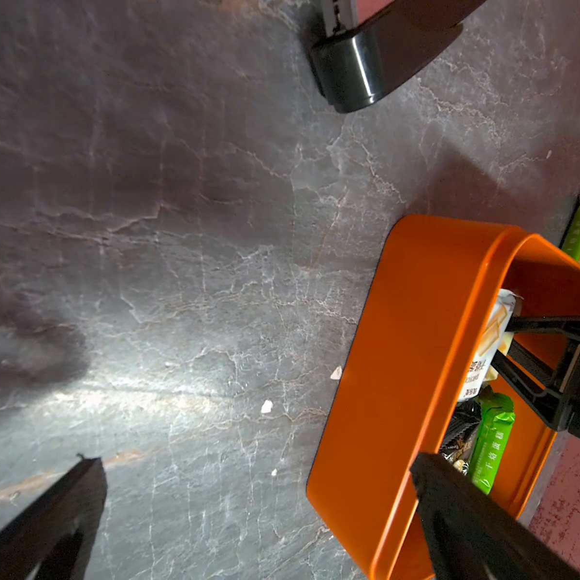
Question: The green packet seen at x=497, y=403 is to the right of the end effector, true? Answer yes or no.
Answer: Yes

Question: Is the white packet seen at x=500, y=317 on the left or right of the gripper as seen in the photo?
Answer: Right

Question: Along the approach axis only, how far from the fingertips to the white packet seen at x=500, y=317?
Answer: Around 0.112m

